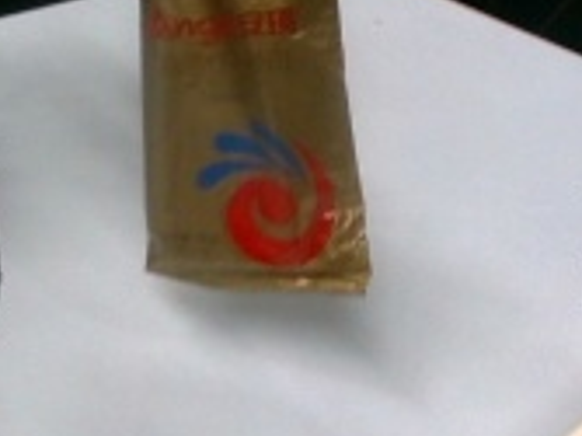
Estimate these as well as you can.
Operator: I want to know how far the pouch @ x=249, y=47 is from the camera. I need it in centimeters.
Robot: 27.1 cm
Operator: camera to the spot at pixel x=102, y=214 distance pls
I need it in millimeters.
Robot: 412 mm
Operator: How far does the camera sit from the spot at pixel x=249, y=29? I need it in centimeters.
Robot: 26.8 cm
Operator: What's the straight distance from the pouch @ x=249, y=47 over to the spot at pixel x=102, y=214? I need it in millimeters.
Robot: 177 mm
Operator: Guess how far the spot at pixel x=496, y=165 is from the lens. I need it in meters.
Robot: 0.473 m
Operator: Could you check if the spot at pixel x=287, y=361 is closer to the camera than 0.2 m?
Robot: no
